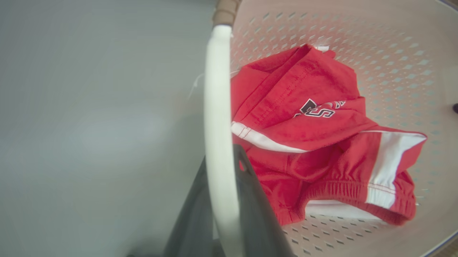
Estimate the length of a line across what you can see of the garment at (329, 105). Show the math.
Physical size ≈ 17.0 cm
Edge pixels: (329, 50), (329, 199)
Size in pixels = 199 − 50 = 149 px
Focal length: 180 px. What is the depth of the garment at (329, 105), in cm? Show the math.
Distance from the camera = focal length × physical size / size in pixels = 180 × 17.0 / 149 = 20.5 cm
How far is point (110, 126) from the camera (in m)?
0.212
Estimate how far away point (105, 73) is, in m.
0.210
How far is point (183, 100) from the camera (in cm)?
23.6
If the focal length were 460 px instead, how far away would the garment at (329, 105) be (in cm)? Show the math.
Distance from the camera = focal length × physical size / size in pixels = 460 × 17.0 / 149 = 52.5 cm
